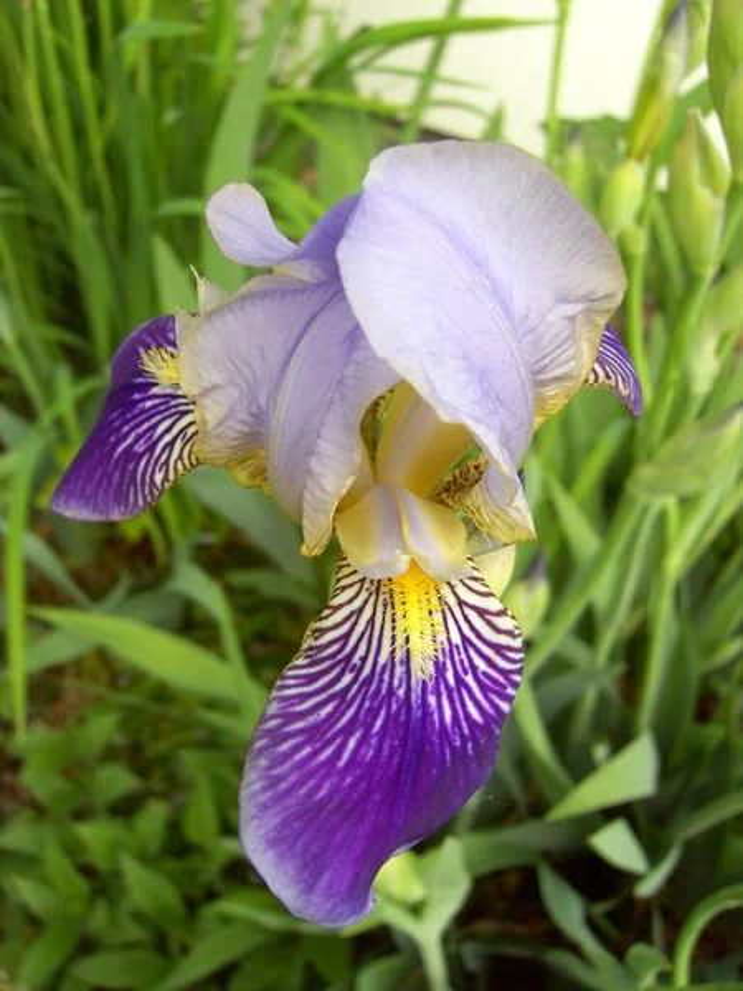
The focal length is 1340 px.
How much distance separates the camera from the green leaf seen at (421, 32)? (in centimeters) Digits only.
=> 39.5
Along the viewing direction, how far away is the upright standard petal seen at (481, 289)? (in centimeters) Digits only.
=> 20.6
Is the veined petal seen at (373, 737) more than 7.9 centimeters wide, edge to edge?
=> no
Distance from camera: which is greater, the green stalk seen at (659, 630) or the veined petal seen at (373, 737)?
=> green stalk
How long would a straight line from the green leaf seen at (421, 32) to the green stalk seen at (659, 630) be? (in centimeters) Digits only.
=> 19.0
